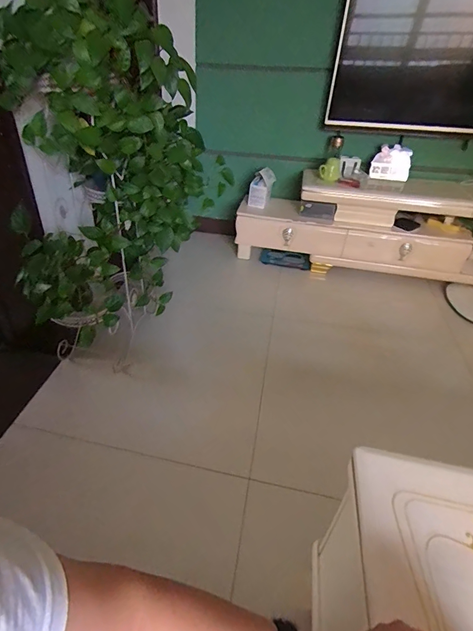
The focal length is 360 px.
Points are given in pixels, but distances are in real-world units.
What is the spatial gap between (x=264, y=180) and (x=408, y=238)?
795 millimetres

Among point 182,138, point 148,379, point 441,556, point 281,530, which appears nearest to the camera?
point 441,556

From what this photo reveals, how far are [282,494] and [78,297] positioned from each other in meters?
0.823

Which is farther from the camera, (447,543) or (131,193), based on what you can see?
(131,193)

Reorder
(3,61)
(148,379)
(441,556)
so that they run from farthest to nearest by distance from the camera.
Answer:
1. (148,379)
2. (3,61)
3. (441,556)

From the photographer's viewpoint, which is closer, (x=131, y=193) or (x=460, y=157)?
(x=131, y=193)

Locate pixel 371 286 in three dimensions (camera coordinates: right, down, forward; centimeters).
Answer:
(72.0, -15.9, 197.6)

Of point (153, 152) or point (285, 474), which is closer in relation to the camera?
point (153, 152)

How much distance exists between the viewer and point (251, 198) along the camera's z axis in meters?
1.941

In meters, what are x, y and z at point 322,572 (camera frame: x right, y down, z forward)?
(0.182, 0.549, 0.823)

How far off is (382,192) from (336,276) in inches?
19.02

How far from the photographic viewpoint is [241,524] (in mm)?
1057

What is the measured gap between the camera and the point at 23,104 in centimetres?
83.0

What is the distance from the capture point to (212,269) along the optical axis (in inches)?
84.55

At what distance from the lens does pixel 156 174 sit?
112.4 centimetres

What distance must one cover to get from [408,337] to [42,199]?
1726mm

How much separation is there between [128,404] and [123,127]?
0.968 metres

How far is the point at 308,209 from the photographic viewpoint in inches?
72.94

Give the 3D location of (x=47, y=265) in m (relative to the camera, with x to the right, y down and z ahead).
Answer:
(-0.551, -0.146, 1.011)

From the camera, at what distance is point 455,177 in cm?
184.6

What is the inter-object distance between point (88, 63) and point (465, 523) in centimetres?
112.2

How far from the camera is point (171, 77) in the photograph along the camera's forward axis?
0.991 m

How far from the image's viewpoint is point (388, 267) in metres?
1.933
